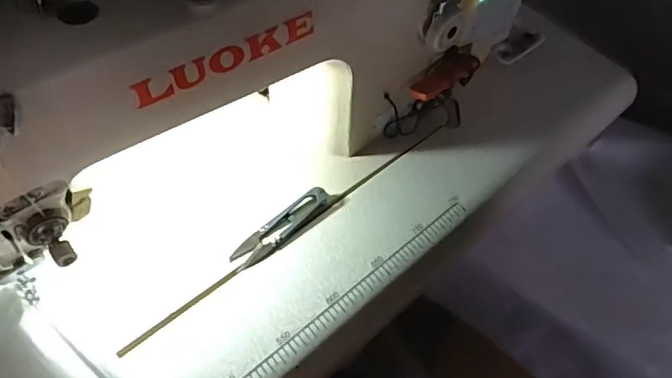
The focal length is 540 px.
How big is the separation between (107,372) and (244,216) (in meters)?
0.165

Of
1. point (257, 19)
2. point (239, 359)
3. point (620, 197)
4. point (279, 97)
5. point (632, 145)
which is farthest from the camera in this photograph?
point (632, 145)

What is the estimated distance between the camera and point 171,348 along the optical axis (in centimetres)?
41.6

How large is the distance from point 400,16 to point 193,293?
0.284 m

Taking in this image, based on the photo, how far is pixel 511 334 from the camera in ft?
2.518

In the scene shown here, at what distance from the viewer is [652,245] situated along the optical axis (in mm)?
677

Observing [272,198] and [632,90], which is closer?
[272,198]

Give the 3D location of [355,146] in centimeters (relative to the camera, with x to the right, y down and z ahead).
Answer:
(2.0, -4.2, 52.5)

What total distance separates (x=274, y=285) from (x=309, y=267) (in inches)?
1.28

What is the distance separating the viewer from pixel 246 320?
0.433 meters

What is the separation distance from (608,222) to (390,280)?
1.325ft

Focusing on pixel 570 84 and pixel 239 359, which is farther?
pixel 570 84

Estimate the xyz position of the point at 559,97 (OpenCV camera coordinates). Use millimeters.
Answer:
(296, -121, 690)

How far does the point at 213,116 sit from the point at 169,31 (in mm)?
229

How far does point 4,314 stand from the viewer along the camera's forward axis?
418 mm

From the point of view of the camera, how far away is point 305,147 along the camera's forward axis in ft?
1.778

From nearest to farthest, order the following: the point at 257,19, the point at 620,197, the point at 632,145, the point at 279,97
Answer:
1. the point at 257,19
2. the point at 279,97
3. the point at 620,197
4. the point at 632,145

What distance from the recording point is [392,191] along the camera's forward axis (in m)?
0.509

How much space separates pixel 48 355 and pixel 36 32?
0.229m

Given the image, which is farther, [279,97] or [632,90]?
[632,90]

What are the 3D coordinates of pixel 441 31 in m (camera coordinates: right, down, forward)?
(0.088, -0.131, 0.440)

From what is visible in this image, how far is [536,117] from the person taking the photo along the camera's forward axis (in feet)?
2.378

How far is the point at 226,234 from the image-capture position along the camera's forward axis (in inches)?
19.06
